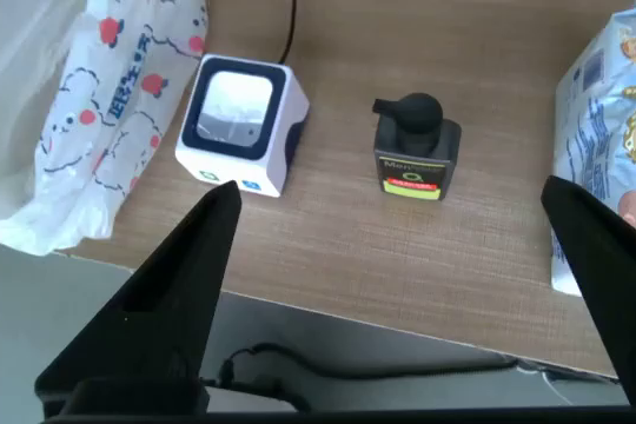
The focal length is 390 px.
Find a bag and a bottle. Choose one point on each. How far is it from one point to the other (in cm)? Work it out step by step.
Bag: pixel (66, 160), depth ≈ 36.5 cm
Bottle: pixel (416, 145), depth ≈ 29.0 cm
Difference in the image plane ≈ 32.3 cm
Depth difference = 36.5 - 29.0 = 7.5 cm
Straight-line distance = √(difference in the image plane² + depth difference²) = √(32.3² + 7.5²) = 33.2 cm
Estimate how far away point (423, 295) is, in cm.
36.9
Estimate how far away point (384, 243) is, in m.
0.391
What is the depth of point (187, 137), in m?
0.373
